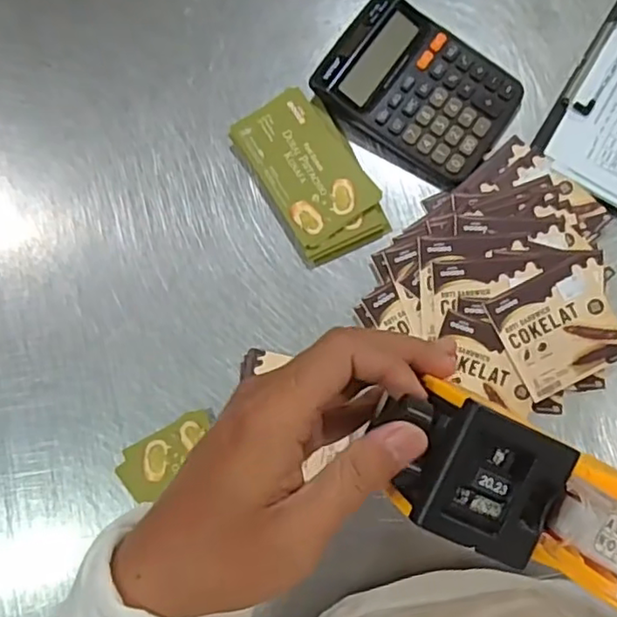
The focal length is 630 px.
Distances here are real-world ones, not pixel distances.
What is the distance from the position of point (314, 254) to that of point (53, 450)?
10.72 inches

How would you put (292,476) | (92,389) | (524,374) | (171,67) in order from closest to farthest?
(292,476)
(524,374)
(92,389)
(171,67)

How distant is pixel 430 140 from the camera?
541 millimetres

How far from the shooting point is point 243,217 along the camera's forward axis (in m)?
0.564

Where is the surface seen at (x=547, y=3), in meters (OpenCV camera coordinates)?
(0.223, -0.284, 0.578)

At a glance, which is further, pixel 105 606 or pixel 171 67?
pixel 171 67

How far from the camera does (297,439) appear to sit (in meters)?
0.234

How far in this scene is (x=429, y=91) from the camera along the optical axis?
1.800 ft

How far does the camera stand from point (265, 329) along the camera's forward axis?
540 millimetres

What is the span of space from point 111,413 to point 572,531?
403 millimetres

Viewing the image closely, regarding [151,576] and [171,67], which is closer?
[151,576]

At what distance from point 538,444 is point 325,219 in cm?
33.4

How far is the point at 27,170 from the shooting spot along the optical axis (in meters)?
0.592

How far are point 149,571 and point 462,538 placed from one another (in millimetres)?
120

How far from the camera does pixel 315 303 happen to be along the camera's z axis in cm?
53.9

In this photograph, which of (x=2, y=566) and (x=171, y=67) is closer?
(x=2, y=566)

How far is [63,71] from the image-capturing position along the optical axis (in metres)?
0.609

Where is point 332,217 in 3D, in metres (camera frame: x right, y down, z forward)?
(0.021, -0.077, 0.535)

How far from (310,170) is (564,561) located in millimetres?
394

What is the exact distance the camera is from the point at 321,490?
0.232 meters

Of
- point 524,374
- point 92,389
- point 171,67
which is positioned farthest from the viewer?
point 171,67

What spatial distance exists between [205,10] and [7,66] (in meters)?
0.190

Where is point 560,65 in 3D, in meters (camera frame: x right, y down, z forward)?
(0.229, -0.221, 0.561)
